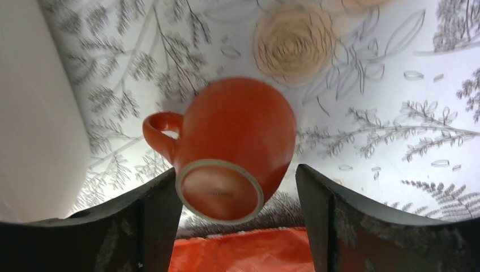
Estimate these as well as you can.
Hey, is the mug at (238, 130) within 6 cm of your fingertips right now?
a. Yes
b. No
a. Yes

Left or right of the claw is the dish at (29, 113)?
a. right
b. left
b. left

